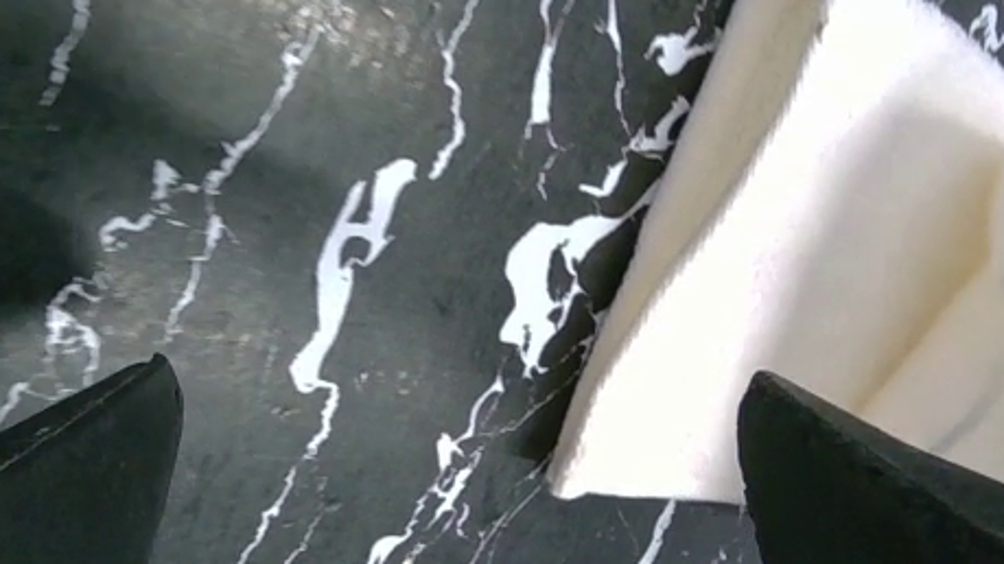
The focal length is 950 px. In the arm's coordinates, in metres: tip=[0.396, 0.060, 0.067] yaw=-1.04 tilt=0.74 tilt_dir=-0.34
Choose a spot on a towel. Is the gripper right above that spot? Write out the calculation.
Towel: at (902, 252)
Where the gripper would land: (314, 274)
Error right in the picture ≈ 0.169 m
Error up in the picture ≈ -0.030 m (measured in the arm's xy plane; from this camera angle, the point appears above the landing spot)
Picture right, in the arm's axes = (cos(yaw), sin(yaw)) = (cos(-1.04), sin(-1.04)) = (0.506, -0.862)
Picture up, in the arm's axes = (-sin(yaw), cos(yaw)) = (0.862, 0.506)
Move = error right · picture right + error up · picture up = 0.169 · (0.506, -0.862) + (-0.030) · (0.862, 0.506) = (0.060, -0.161) m
Goal = tip + move = (0.396, 0.060) + (0.060, -0.161) = (0.456, -0.101) m
Distance to move = √(0.060² + (-0.161)²) = 0.172 m
Lined up (within 0.02 m)? 0.172 ≥ 0.02, so no
